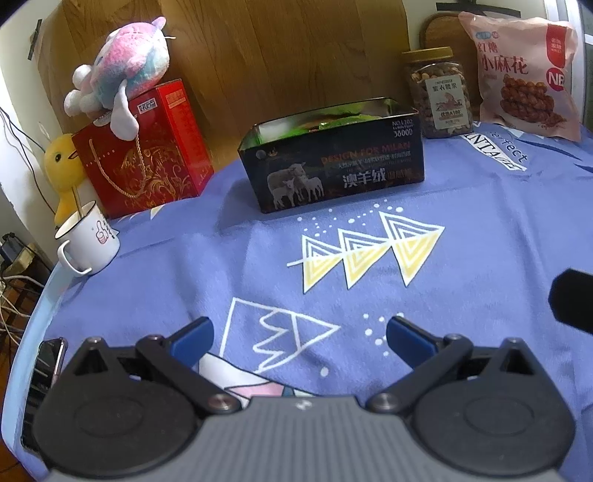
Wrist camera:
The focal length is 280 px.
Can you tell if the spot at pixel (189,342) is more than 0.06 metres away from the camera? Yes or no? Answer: yes
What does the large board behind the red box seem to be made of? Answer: Wood
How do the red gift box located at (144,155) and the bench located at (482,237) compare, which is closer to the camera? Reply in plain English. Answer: The nearer one is the bench.
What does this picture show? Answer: A black gripper is in front of a table with a blue patterned cloth, which holds a mug, a red box with a plush toy on it, a black box, a jar and a pink snack bag.
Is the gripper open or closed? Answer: The gripper is open.
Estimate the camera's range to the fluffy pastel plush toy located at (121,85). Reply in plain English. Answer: 0.266 metres from the camera.
